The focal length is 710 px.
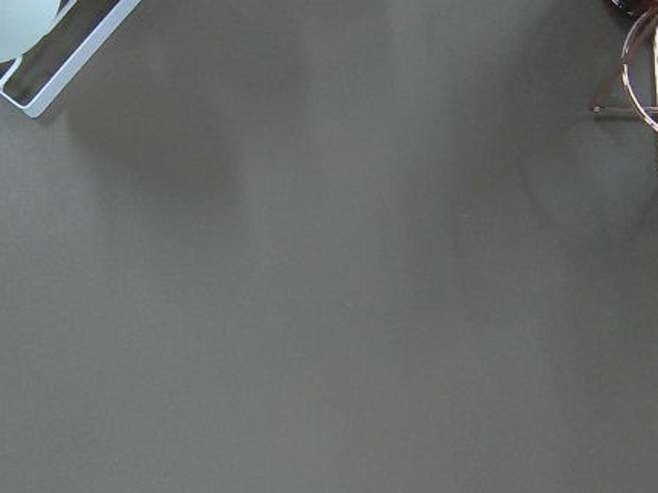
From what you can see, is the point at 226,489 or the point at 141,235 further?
the point at 141,235

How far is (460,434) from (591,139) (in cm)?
19.1

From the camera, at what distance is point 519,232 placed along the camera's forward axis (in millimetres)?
417

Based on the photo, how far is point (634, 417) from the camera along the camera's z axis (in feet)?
1.283

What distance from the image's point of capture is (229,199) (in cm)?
42.8

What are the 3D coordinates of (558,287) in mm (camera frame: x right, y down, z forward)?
(132, 24, 409)

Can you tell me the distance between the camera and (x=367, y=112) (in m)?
0.437

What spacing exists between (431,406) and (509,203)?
0.128m

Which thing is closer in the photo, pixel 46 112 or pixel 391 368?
pixel 391 368

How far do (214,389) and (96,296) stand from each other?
0.090 m

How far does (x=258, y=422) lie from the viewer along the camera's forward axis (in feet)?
1.305

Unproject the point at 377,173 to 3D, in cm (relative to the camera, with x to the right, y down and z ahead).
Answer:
(2.9, -4.4, 42.8)

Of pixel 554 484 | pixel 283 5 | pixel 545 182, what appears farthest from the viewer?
pixel 283 5

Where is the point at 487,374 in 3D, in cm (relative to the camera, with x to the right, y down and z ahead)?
(9.0, 7.3, 39.9)

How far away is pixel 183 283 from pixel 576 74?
0.880 feet

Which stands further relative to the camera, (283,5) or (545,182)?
(283,5)

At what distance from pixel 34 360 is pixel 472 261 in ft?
0.859

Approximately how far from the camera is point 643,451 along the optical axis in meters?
0.387

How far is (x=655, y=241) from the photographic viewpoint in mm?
413

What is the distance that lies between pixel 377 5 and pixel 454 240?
0.158 meters

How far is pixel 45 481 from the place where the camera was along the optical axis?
39.5 centimetres

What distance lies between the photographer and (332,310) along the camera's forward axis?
411 mm

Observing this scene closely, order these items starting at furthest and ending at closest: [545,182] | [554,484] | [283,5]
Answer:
[283,5] > [545,182] > [554,484]
